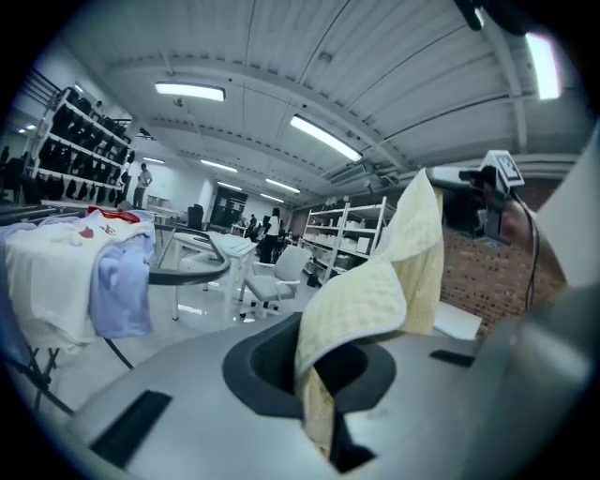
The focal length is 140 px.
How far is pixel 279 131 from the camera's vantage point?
7.929ft

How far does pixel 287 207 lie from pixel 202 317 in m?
4.845

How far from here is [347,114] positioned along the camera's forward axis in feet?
5.069

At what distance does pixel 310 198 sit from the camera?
5.247 meters

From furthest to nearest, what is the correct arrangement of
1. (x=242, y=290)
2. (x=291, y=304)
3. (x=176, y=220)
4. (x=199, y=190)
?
(x=199, y=190), (x=176, y=220), (x=291, y=304), (x=242, y=290)

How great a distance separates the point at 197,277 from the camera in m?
0.203

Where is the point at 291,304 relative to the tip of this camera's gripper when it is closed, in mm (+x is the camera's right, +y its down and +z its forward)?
(-189, 931, 1980)

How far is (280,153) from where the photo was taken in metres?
3.197

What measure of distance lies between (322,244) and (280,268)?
200.2 cm

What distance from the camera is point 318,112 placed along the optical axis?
67.95 inches

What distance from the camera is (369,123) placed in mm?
1629

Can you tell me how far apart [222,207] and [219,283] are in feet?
12.285

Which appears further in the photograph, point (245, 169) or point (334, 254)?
point (245, 169)

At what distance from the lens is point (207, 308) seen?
1.316 m

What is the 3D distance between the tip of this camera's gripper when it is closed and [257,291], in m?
1.326

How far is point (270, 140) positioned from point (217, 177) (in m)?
2.912

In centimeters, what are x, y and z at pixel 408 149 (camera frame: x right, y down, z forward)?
(178.5, -155.6, 180.6)

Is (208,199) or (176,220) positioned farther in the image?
(208,199)

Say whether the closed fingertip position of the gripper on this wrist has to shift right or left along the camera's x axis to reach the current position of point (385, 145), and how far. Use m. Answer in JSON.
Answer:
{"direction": "right", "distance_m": 1.351}

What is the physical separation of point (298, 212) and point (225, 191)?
2.900 meters

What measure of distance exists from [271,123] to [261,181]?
275.1cm

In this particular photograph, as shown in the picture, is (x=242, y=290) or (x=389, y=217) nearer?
(x=242, y=290)

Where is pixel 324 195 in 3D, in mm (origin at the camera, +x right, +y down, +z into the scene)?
(814, -1686, 5014)

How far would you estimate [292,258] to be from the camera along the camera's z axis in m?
1.684

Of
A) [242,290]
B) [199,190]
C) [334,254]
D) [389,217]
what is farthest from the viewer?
[199,190]

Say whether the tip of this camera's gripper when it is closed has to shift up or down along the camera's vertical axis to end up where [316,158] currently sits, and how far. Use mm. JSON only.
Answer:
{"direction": "up", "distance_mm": 2067}

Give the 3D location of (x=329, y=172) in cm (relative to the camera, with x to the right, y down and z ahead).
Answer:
(73.5, -190.2, 360.9)
